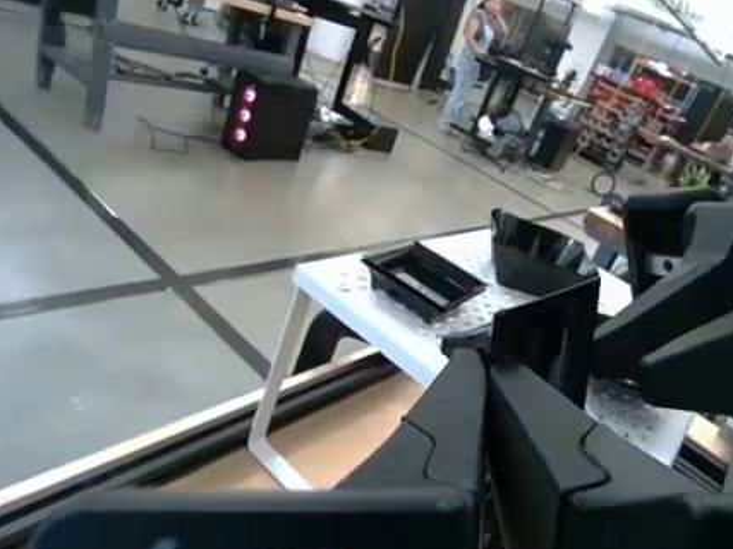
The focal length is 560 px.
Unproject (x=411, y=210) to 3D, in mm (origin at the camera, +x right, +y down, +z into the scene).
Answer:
(292, -403, 3508)

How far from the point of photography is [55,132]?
288.3 cm

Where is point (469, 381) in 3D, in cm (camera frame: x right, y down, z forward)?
(1.7, 1.7, 8.8)

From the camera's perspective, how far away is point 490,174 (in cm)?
487.6

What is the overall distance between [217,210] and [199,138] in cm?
95.8

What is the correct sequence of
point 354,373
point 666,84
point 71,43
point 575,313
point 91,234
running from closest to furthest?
point 575,313 → point 354,373 → point 91,234 → point 71,43 → point 666,84

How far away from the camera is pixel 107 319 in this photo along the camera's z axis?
5.894 ft

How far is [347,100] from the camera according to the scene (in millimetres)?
4452

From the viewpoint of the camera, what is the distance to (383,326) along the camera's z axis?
0.31m

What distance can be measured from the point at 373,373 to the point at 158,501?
482mm

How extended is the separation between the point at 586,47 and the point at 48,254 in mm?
4372

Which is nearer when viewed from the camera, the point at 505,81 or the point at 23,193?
the point at 23,193

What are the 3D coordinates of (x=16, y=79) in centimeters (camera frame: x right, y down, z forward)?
(-190.4, -107.0, 333.6)

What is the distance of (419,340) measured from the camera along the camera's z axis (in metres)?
0.31

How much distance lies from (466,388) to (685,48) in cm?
530.6

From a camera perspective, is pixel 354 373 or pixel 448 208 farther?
pixel 448 208

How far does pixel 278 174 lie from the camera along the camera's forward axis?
3353 millimetres

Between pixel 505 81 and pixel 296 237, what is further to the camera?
pixel 505 81

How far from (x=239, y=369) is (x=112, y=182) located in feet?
4.36

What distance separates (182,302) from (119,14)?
221.4cm

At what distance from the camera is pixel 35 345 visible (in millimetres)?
1624

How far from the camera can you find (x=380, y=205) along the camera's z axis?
3407mm

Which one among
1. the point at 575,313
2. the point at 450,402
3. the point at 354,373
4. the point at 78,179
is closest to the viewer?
the point at 450,402
